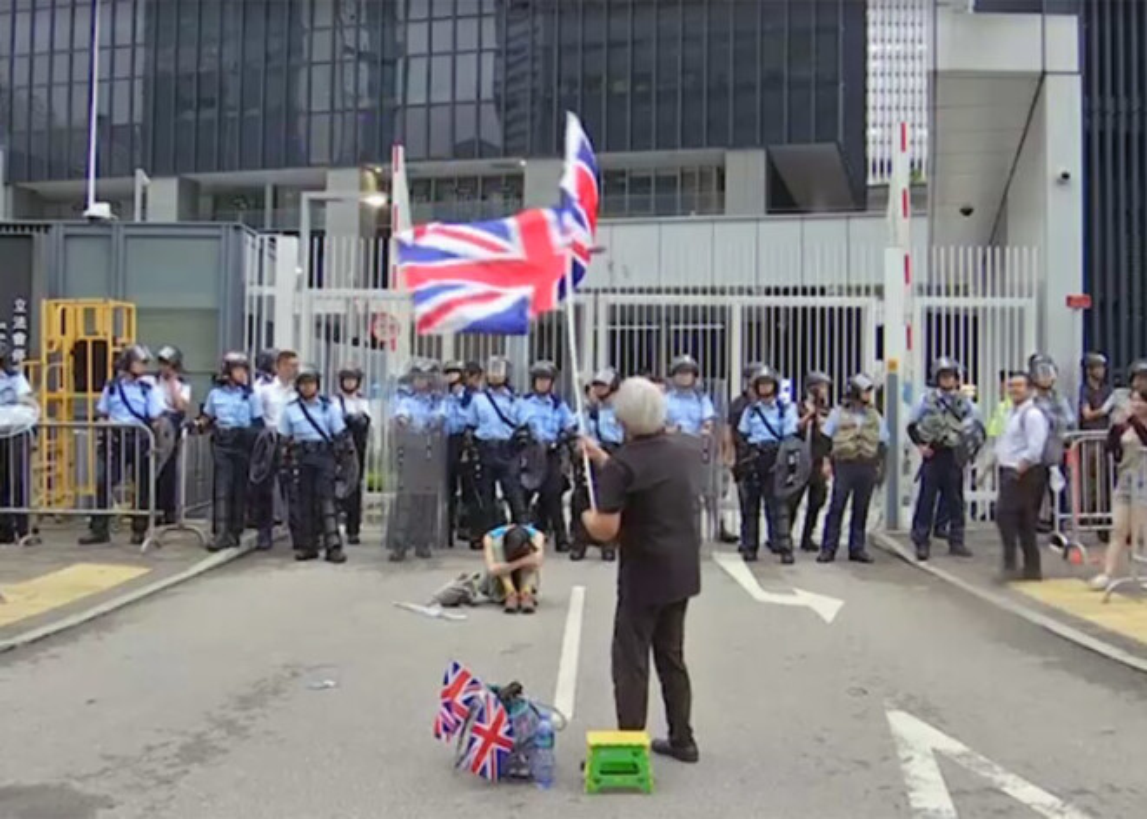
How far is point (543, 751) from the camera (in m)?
5.613
